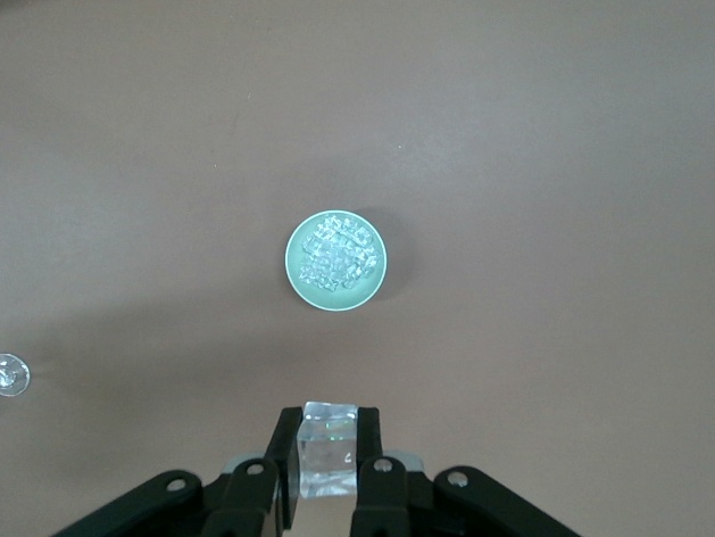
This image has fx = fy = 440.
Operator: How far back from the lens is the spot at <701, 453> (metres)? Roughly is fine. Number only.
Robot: 0.65
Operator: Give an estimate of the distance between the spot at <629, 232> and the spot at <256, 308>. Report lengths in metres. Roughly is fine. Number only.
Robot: 0.54
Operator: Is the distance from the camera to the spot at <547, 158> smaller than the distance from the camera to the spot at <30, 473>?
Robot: yep
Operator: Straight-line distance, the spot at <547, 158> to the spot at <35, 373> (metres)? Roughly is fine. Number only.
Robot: 0.83
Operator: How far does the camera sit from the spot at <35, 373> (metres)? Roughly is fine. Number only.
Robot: 0.68
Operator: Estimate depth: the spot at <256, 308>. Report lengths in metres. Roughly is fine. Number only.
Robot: 0.65
